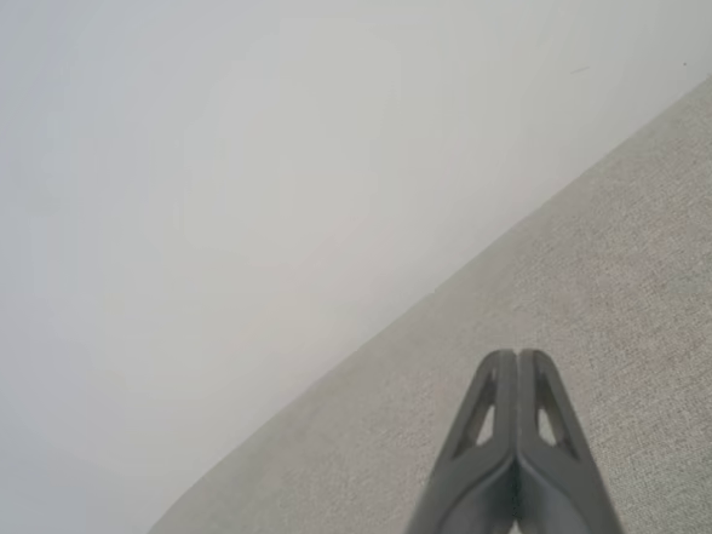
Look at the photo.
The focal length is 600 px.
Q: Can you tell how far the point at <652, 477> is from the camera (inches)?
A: 7.7 inches
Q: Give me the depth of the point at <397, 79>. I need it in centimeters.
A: 55.7 centimeters
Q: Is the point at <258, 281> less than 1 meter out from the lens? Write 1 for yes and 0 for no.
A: 1
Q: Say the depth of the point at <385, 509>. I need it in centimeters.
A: 31.7 centimeters
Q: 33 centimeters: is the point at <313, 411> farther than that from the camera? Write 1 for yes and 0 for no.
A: 1
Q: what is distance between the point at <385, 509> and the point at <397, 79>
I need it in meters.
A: 0.384 meters
